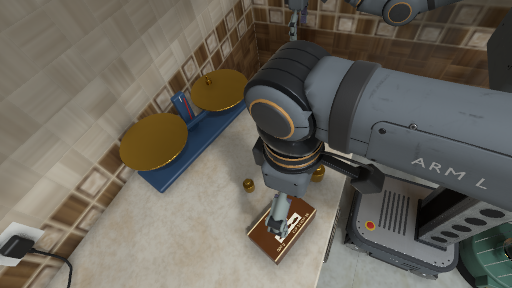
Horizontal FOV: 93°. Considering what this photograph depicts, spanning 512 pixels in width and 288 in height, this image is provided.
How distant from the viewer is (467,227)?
2.942 ft

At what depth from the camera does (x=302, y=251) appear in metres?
0.576

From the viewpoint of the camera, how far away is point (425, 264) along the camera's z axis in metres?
1.092

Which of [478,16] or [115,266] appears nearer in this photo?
[115,266]

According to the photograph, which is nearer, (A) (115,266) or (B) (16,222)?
(B) (16,222)

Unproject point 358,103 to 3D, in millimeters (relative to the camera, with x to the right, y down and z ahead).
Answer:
(63, -25, 150)

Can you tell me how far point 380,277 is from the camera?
1293 mm

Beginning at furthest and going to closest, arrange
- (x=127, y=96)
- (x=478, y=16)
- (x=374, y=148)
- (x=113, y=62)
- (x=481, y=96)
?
1. (x=478, y=16)
2. (x=127, y=96)
3. (x=113, y=62)
4. (x=374, y=148)
5. (x=481, y=96)

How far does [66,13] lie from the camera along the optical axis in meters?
0.488

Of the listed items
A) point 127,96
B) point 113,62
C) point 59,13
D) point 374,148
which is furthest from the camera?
point 127,96

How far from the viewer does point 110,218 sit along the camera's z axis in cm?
68.6

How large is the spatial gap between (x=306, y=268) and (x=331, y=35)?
981 mm

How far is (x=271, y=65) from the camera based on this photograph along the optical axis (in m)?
0.184

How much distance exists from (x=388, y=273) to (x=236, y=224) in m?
1.116

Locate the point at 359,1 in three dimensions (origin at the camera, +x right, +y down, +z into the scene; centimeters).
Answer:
(30.1, -41.4, 70.9)

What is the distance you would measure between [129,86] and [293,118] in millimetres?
633

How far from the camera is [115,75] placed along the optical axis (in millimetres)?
621

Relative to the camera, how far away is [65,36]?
498 millimetres

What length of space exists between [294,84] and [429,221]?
1219 millimetres

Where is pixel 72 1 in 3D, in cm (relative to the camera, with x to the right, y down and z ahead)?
(-37.0, -28.7, 49.2)

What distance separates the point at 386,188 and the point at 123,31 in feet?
4.417

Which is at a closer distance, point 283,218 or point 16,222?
point 283,218

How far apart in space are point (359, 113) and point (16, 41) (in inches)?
23.08
